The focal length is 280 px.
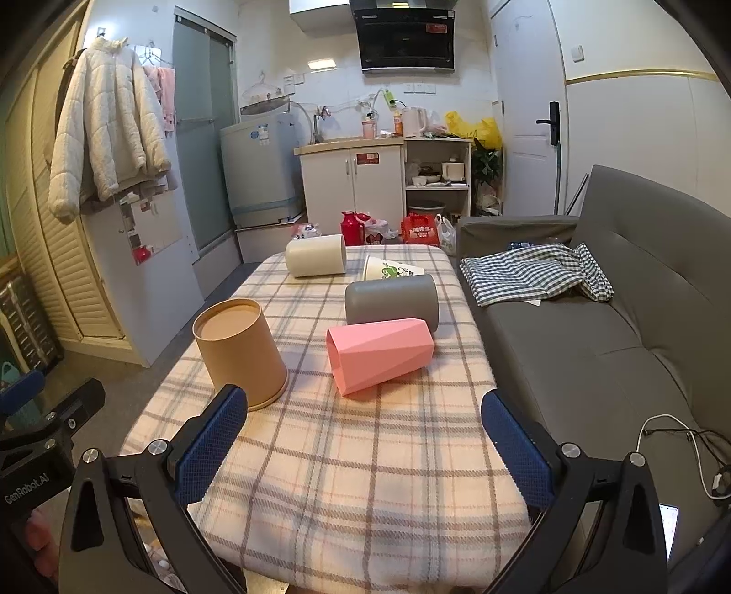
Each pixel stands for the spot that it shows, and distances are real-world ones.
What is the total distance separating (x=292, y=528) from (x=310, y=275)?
0.411 meters

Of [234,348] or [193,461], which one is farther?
[234,348]

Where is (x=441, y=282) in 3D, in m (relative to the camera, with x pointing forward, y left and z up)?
(0.449, -0.123, 0.040)

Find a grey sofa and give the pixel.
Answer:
[631,320]

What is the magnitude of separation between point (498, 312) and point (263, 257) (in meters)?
1.763

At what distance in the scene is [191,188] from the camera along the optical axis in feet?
4.593

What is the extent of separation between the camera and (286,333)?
0.360m

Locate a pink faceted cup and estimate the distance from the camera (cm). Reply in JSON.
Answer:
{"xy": [382, 354], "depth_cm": 24.7}

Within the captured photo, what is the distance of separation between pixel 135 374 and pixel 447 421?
141.9 cm

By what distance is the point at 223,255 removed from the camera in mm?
1793

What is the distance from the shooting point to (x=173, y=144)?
111.1 centimetres

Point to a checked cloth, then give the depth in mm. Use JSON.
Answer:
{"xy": [535, 274], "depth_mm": 777}

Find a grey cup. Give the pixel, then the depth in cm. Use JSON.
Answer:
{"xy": [393, 299], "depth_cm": 30.4}

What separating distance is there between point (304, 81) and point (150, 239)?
5.654 ft

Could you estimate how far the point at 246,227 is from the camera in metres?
1.897

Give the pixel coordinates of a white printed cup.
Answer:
(393, 270)

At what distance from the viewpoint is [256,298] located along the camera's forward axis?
44.8 cm

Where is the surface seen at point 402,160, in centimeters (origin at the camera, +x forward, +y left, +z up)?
(168.4, -24.4, 97.5)

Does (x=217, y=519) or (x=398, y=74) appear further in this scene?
(x=398, y=74)

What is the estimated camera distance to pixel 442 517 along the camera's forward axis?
0.154m

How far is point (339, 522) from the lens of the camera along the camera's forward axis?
158 mm

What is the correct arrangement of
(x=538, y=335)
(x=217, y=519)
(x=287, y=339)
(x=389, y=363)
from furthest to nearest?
(x=538, y=335) → (x=287, y=339) → (x=389, y=363) → (x=217, y=519)

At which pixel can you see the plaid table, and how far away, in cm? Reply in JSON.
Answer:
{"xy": [366, 462], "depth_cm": 20.3}
